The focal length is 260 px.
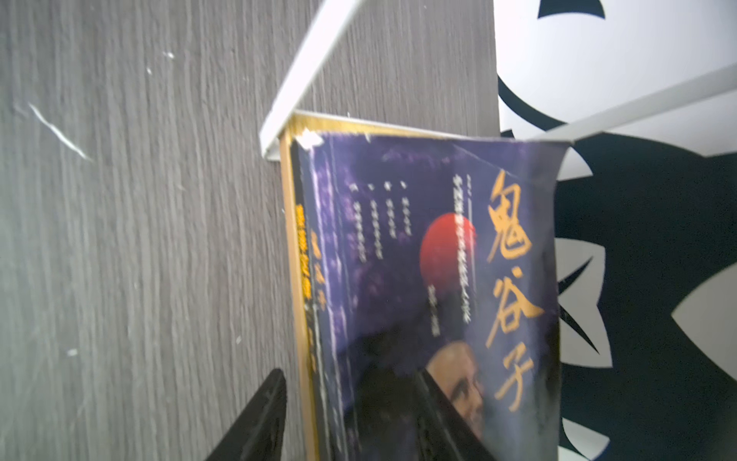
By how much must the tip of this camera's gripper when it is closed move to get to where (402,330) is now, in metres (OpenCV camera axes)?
(0.022, -0.012, 0.015)

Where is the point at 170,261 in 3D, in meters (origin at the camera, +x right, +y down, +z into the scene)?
(-0.087, 0.012, 0.123)

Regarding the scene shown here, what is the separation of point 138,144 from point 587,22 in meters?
0.38

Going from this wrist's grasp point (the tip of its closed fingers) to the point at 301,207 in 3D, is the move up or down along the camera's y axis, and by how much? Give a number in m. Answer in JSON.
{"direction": "up", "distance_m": 0.060}

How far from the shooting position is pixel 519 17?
0.29 meters

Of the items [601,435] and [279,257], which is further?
[601,435]

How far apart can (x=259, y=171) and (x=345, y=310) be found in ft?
0.30

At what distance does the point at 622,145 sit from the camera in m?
0.23

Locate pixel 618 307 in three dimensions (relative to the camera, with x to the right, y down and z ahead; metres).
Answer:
(0.245, 0.064, 0.237)

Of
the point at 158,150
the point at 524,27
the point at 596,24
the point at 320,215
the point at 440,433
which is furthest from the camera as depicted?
the point at 524,27

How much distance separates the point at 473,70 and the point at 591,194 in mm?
161

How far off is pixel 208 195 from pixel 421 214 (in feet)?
0.35

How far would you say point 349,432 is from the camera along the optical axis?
0.320 feet

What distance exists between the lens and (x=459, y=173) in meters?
0.12

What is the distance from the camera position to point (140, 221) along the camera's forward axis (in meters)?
0.12

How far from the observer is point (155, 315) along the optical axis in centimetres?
12.0

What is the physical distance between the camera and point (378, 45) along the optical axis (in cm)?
19.4

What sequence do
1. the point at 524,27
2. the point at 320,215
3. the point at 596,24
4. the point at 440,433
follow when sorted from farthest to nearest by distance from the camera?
the point at 524,27, the point at 596,24, the point at 320,215, the point at 440,433

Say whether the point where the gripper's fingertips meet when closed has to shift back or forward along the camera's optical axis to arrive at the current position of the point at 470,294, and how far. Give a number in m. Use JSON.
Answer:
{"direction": "forward", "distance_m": 0.035}

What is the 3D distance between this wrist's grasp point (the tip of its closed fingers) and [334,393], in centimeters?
0.8

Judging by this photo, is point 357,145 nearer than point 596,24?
Yes

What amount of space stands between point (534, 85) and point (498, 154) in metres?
0.22

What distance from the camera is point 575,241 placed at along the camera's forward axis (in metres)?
0.26

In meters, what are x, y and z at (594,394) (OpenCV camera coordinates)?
(0.238, 0.148, 0.254)

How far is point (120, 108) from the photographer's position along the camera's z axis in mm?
116

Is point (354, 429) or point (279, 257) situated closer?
point (354, 429)
